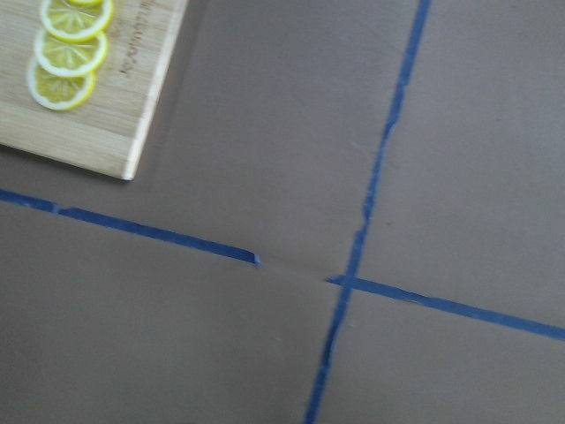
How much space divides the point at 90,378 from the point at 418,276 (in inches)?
11.95

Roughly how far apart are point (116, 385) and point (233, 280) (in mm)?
141

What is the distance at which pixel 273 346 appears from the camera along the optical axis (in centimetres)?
35.8

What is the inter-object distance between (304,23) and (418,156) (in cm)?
15.4

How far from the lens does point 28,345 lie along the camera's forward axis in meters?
0.365

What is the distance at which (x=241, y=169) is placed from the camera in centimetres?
35.9

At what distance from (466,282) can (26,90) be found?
1.362 ft

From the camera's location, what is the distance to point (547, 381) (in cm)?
35.4

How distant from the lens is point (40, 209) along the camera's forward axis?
364 millimetres

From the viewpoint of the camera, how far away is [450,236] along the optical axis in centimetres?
35.5

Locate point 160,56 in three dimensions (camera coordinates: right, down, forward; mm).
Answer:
(-106, -132, 350)

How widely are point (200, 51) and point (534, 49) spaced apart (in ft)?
0.953

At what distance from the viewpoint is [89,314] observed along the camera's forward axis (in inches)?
14.28

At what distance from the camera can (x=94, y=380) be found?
0.363m

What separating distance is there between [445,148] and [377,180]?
6.5 cm

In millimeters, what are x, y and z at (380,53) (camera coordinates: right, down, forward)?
(85, -137, 356)

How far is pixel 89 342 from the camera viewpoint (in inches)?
14.28

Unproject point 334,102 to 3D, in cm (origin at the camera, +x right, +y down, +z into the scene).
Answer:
(4.4, -9.5, 35.7)
